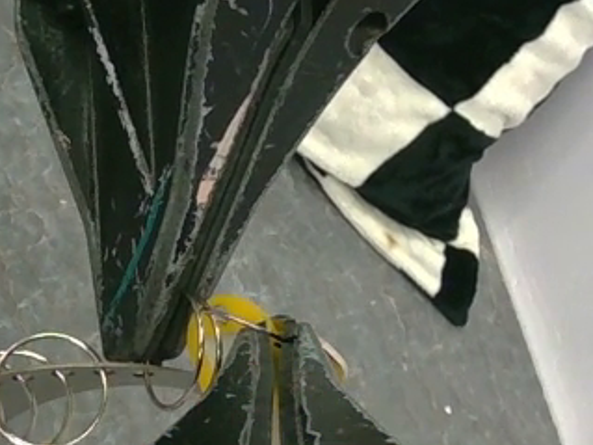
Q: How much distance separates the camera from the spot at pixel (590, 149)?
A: 31.2 in
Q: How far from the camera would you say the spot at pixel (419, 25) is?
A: 23.4 in
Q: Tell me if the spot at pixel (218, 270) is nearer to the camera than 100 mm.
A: no
